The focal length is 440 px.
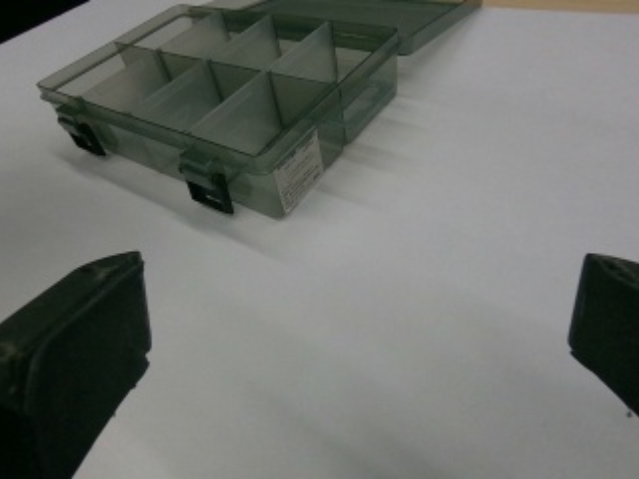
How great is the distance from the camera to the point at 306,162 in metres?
0.215

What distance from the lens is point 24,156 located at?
301mm

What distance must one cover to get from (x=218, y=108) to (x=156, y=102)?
1.87 inches

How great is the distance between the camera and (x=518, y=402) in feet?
0.473

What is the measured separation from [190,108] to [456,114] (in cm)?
15.8

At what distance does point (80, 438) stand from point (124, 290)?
0.026 m

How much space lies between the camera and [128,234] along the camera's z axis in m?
0.230

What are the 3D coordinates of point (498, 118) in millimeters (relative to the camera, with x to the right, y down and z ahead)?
(101, -68, 245)

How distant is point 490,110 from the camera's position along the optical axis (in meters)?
0.251

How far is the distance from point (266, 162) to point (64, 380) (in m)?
0.138

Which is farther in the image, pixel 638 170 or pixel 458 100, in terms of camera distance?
pixel 458 100

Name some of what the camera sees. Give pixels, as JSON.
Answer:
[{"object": "box", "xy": [226, 94]}]

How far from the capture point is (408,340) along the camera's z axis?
165mm

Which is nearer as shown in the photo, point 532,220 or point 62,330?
point 62,330

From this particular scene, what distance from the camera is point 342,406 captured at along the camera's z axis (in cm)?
15.3

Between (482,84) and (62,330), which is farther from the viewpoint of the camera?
(482,84)

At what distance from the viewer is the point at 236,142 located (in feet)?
0.777

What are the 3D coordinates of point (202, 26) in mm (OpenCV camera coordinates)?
(-84, -152, 309)
